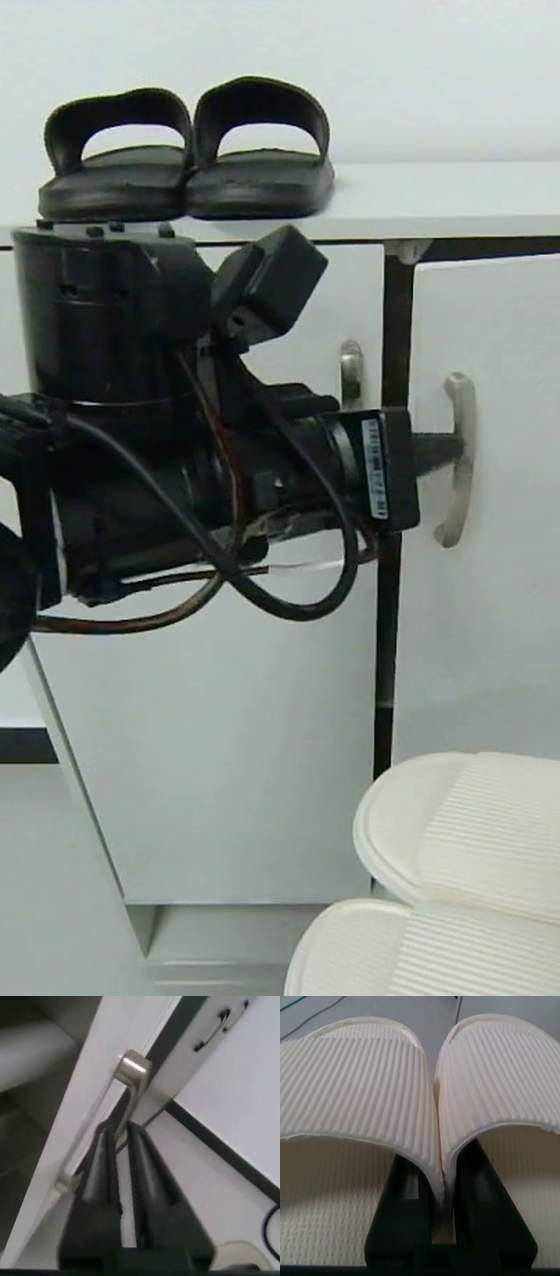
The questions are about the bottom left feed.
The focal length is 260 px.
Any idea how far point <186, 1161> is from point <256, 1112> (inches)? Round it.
13 in or so.

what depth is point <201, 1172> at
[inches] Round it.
It's about 45 in away.

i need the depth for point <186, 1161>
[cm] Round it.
That's 118 cm.

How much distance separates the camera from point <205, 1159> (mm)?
It's 1163 mm away.

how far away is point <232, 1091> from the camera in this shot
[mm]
1107 mm from the camera.

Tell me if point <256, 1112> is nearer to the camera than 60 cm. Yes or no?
no

